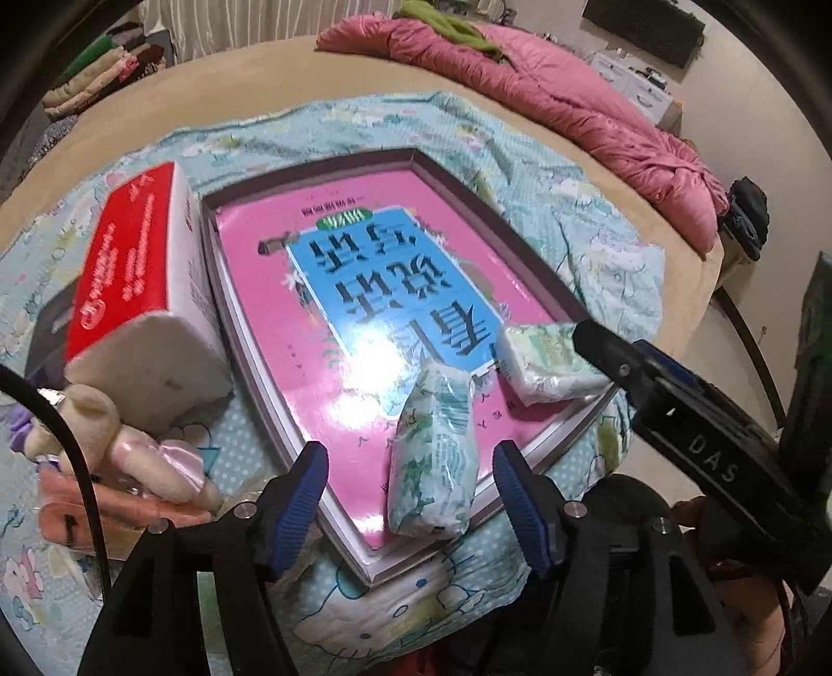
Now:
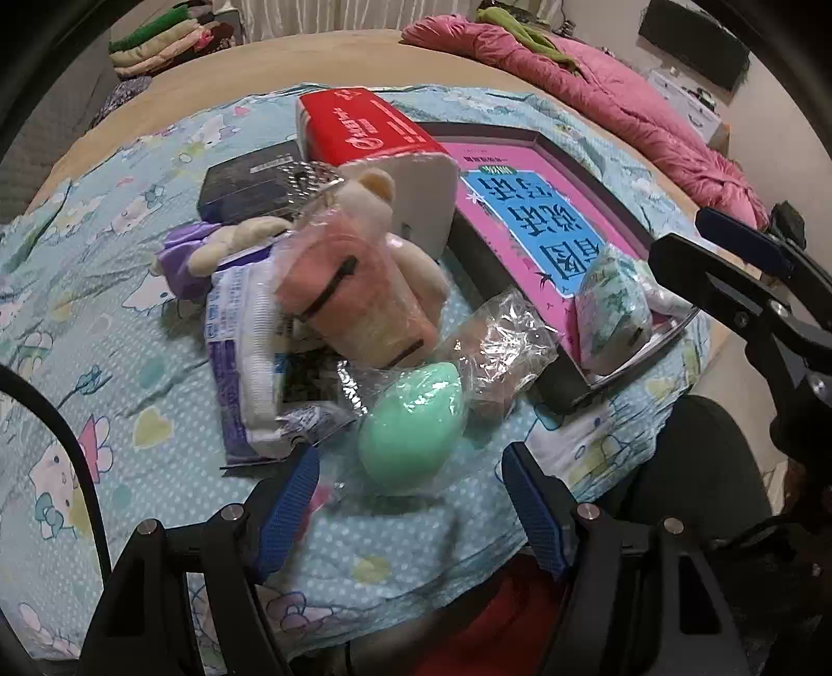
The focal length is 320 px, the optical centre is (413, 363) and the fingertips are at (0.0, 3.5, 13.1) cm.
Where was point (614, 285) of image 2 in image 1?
[419, 445]
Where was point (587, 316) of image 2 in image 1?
[393, 475]
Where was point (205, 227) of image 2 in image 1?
[26, 412]
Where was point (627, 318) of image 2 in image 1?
[420, 512]
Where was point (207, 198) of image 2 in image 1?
[33, 363]
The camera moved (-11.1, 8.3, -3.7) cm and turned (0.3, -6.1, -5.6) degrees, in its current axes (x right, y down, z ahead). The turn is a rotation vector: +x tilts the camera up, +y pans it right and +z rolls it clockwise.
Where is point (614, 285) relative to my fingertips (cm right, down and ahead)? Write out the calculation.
Match in image 1: (419, 445)
Lens distortion: too large to triangulate
Depth by eye ≈ 16.4 cm
Right of the camera ≈ 12.4 cm
Down from the camera ≈ -4.8 cm
From the fingertips = (right, down, depth) - fingertips = (12.4, -4.8, 16.4) - (0.0, 3.5, 13.1) = (12.4, -8.3, 3.3) cm
If I closed now, would that point be between the fingertips? no
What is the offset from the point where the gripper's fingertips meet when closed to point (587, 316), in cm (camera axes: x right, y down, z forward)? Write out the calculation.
Match in image 1: (393, 475)
Lens distortion: too large to triangulate
Depth by eye ≈ 18.1 cm
Right of the camera ≈ 11.2 cm
Down from the camera ≈ -3.0 cm
From the fingertips = (right, down, depth) - fingertips = (11.2, -3.0, 18.1) - (0.0, 3.5, 13.1) = (11.2, -6.5, 5.0) cm
If I closed now, would that point be between the fingertips? no
